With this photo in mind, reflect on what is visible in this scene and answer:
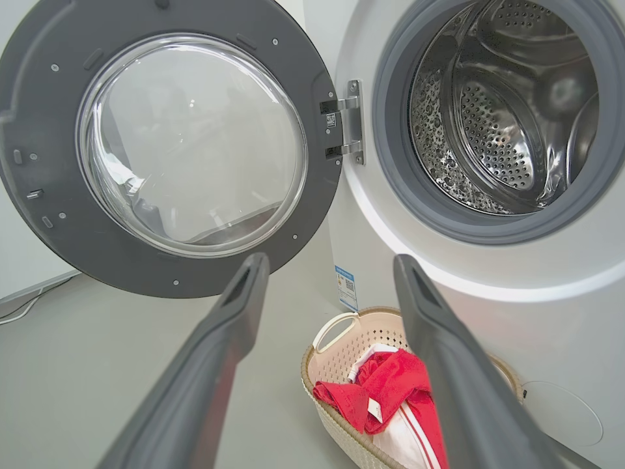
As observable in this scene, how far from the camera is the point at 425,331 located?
0.260 ft

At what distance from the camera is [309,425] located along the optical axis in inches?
20.94

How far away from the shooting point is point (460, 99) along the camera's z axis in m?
0.768

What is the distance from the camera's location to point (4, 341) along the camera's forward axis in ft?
2.869

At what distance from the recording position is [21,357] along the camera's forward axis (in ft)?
2.613

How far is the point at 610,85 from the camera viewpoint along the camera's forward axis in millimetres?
286

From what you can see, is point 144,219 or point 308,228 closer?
point 144,219

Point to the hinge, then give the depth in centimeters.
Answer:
[354,124], 54.7 centimeters

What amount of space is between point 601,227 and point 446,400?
0.383 meters

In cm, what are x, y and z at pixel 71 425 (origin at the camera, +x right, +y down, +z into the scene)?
(-47.6, 37.4, 58.5)

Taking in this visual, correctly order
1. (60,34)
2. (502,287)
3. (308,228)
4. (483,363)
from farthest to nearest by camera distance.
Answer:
(308,228) → (502,287) → (60,34) → (483,363)

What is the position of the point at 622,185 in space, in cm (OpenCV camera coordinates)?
(30.6, -4.9, 30.1)

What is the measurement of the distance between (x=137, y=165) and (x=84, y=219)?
3.72 inches

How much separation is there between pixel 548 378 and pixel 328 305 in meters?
0.526

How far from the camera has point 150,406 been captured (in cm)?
5.8

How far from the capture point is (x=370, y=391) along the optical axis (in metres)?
0.485

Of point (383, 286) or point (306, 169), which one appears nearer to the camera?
point (306, 169)

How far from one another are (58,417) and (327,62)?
843 millimetres
